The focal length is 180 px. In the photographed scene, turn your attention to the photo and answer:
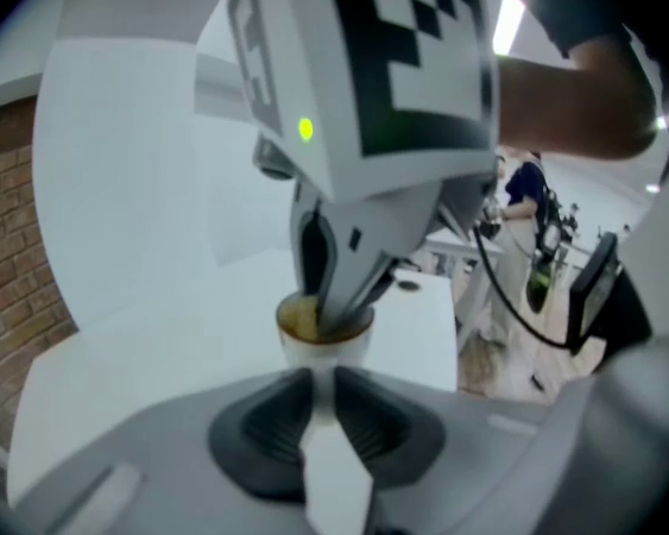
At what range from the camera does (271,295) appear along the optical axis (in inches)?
13.75

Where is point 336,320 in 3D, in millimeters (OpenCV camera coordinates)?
(2, 37, 122)

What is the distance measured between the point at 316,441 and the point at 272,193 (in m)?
0.921

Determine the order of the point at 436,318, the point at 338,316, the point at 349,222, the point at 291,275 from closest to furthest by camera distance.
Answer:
the point at 349,222 < the point at 338,316 < the point at 436,318 < the point at 291,275

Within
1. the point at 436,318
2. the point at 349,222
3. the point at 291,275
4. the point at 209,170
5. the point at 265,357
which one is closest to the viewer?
the point at 349,222

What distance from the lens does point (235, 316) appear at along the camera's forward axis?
27.7 centimetres

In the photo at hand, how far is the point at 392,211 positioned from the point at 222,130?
0.810m

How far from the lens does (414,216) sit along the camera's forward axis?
7.4cm

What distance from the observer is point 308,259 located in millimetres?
140

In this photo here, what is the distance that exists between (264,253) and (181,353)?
467mm

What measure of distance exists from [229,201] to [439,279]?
763 mm

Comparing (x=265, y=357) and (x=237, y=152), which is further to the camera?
(x=237, y=152)

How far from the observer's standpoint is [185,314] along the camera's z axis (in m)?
0.269

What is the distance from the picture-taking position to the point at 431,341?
23.1 centimetres

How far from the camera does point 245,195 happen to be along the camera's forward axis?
0.685m

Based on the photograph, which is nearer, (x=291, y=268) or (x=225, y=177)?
(x=291, y=268)

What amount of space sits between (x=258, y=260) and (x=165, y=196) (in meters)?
0.324

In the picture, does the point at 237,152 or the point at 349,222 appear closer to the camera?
the point at 349,222

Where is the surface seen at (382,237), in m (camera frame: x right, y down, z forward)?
(0.023, -0.015, 0.087)

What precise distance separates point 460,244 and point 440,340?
2.519 feet

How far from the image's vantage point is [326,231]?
0.113 metres

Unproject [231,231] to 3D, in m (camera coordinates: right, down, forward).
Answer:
(-0.416, -0.152, 0.654)

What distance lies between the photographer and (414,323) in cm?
26.9
